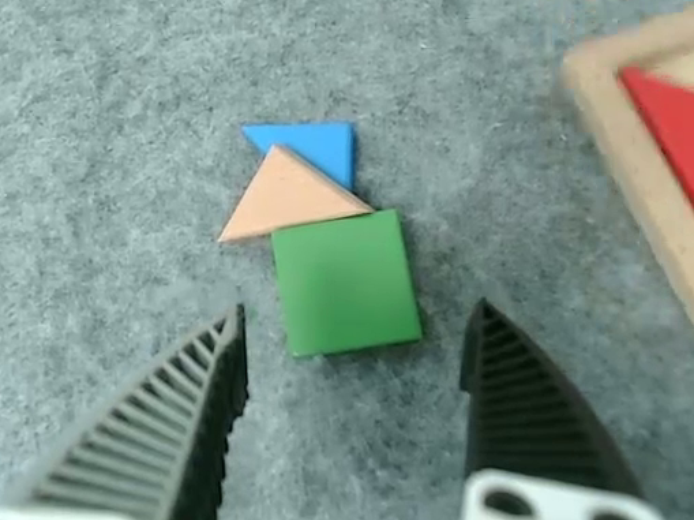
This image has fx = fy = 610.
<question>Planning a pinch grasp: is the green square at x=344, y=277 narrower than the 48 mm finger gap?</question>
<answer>yes</answer>
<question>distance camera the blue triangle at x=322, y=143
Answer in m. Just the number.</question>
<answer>0.166</answer>
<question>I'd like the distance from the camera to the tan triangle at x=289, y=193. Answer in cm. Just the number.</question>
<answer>15.6</answer>
